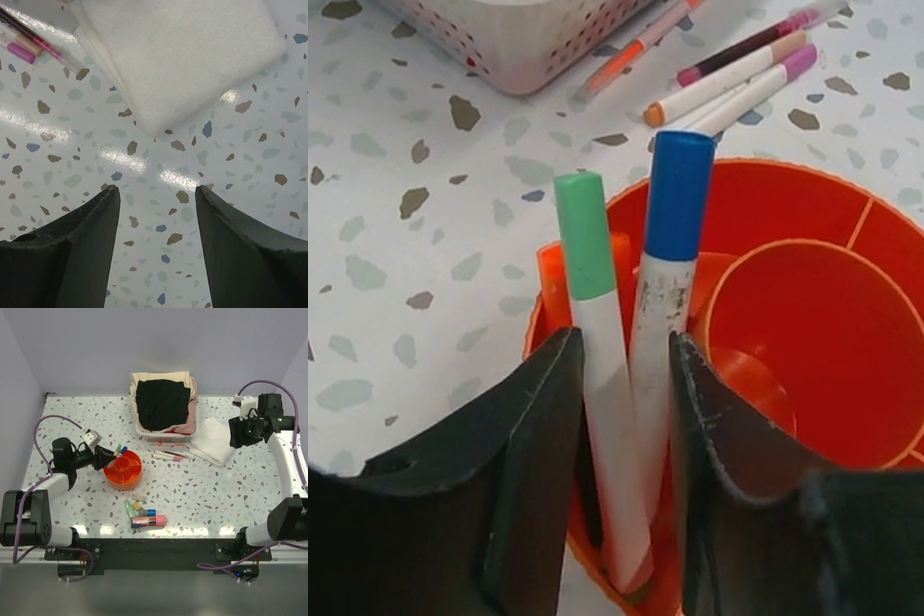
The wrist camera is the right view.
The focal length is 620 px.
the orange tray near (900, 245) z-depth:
21.1 cm
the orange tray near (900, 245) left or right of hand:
right
